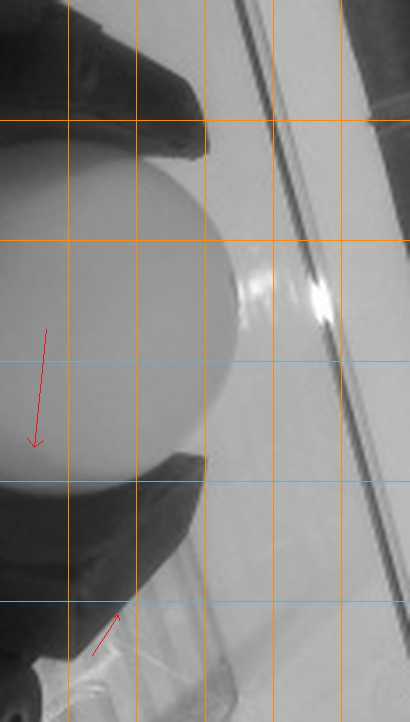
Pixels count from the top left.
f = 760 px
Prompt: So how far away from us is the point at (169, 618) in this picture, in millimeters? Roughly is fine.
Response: Around 212 millimeters.

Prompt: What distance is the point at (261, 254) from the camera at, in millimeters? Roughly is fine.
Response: Depth: 214 millimeters.

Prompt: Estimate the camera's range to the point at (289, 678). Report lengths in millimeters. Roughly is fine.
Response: 225 millimeters.

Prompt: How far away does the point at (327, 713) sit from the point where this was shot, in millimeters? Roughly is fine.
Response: Looks like 211 millimeters.

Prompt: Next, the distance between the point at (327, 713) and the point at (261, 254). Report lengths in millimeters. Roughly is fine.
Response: 120 millimeters or so.

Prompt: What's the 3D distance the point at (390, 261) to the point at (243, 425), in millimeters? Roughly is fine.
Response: I get 88 millimeters.

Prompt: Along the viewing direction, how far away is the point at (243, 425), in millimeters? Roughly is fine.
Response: About 218 millimeters from the camera.

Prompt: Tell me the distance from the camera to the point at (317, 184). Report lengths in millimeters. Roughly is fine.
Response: 241 millimeters.

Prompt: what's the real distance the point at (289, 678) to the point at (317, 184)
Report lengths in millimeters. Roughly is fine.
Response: It comes to 144 millimeters.

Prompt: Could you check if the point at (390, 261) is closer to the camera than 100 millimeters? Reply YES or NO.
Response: NO.

